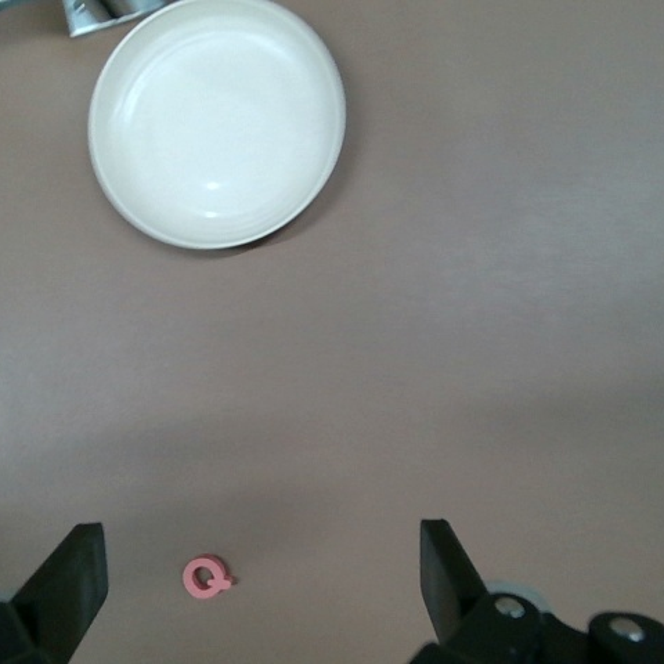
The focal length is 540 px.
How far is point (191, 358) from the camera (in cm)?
43.5
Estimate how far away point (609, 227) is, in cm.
40.4
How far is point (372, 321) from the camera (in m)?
0.421
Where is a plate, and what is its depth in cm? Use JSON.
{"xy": [217, 107], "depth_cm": 43.2}
